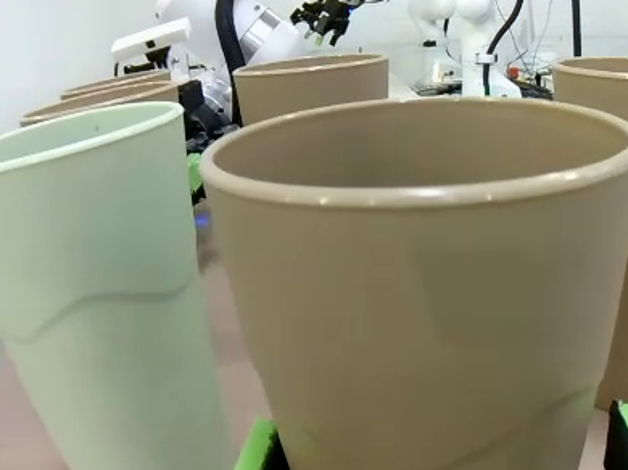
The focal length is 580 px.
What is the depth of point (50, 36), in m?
2.030
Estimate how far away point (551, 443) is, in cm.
9.8
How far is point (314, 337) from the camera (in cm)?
8.2
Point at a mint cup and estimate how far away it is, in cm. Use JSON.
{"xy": [81, 306], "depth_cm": 15.1}
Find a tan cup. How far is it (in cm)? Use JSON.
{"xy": [427, 338], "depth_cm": 7.7}
